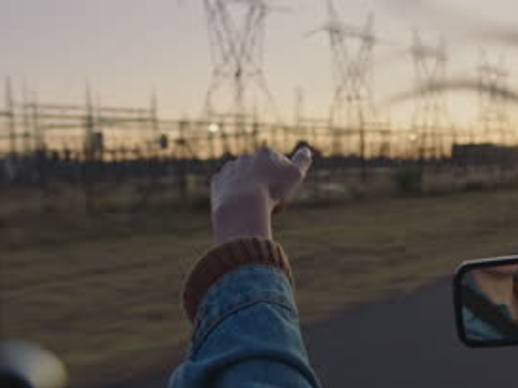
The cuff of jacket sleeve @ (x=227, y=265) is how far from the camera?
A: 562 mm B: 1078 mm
B
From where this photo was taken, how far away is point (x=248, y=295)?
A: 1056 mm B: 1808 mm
A
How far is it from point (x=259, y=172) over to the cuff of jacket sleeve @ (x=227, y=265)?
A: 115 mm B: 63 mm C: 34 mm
A
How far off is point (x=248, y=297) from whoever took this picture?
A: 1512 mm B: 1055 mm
B
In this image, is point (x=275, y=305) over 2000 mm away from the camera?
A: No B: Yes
A
